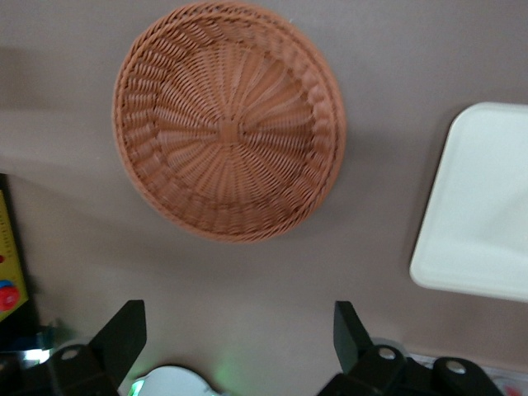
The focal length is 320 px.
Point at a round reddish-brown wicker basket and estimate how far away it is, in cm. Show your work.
Pixel: (229, 123)
Edge pixels: (114, 121), (345, 121)
Span in the image = 345 - 114 = 231 px
True span ≈ 28.7 cm
Distance = focal length · true span / span in the image = 320 · 28.7 / 231 = 39.8 cm
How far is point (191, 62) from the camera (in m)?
0.41
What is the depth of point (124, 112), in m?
0.41
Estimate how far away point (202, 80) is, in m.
0.41
